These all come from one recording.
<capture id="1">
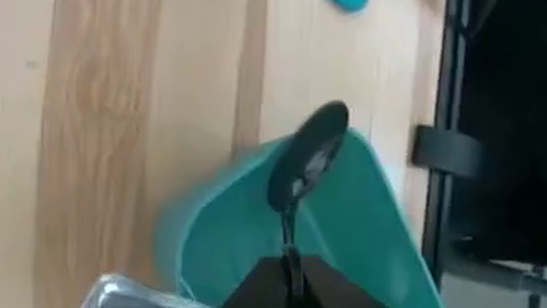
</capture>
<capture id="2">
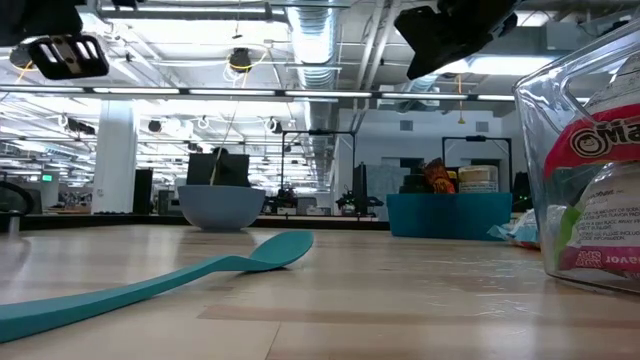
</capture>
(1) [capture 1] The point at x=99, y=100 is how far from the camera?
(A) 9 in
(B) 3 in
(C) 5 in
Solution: (A)
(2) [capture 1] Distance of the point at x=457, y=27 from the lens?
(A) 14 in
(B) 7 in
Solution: (A)
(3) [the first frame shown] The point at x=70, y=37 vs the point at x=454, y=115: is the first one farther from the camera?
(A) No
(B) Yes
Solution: (A)
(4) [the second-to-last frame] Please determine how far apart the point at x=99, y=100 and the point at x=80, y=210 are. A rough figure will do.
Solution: 2 in
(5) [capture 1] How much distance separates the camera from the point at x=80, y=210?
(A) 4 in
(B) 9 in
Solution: (B)
